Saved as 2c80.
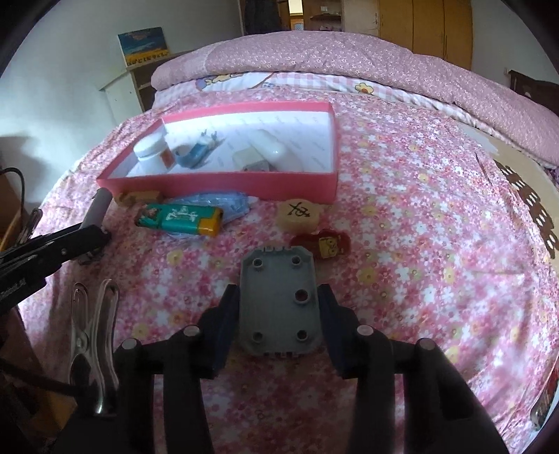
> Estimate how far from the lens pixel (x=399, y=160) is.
0.212 m
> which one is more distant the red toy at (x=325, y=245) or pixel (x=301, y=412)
the red toy at (x=325, y=245)
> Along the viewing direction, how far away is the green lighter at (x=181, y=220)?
0.143 m
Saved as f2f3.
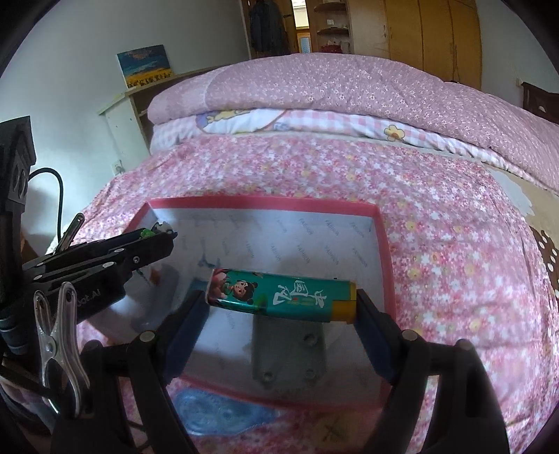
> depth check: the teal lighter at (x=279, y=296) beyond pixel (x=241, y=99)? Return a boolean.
false
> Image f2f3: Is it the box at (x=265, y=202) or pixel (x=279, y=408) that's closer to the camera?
pixel (x=279, y=408)
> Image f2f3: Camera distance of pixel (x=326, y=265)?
0.189 m
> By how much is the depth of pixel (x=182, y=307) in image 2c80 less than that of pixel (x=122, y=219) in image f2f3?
0.153 m
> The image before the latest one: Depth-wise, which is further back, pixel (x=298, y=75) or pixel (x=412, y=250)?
pixel (x=298, y=75)
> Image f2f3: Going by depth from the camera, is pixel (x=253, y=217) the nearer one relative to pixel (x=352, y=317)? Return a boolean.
false
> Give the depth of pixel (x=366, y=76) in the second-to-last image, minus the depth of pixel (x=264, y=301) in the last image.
0.319 m
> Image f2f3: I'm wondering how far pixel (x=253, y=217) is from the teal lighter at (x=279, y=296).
0.144 m
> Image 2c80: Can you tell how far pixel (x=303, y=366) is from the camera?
0.101 m
